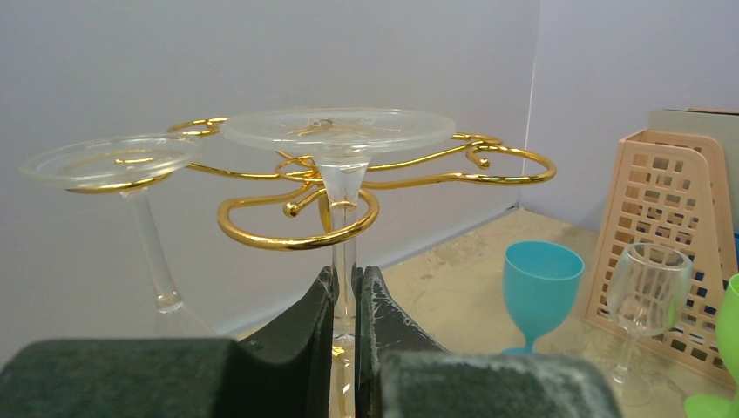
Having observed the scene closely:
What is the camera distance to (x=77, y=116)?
1.327 feet

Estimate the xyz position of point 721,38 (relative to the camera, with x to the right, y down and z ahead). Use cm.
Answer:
(57.1, -28.7, 61.3)

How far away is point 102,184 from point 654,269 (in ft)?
1.47

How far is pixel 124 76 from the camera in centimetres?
41.8

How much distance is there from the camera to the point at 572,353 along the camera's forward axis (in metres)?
0.50

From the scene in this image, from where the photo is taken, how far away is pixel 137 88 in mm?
430

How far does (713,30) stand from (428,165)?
0.52 meters

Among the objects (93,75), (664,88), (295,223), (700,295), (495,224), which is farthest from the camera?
(495,224)

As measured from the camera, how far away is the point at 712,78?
634 millimetres

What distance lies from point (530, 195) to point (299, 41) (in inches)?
28.53

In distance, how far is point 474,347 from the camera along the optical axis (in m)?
0.52

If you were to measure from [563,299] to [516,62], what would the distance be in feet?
2.09

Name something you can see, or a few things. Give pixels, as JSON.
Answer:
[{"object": "rack", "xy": [270, 241]}]

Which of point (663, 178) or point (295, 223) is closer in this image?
point (663, 178)

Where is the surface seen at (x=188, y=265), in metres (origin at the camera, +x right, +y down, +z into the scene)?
(-0.262, 0.074, 0.524)

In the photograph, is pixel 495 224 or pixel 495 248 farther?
pixel 495 224

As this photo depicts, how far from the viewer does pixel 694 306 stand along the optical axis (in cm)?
44.4

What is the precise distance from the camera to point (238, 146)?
517 mm
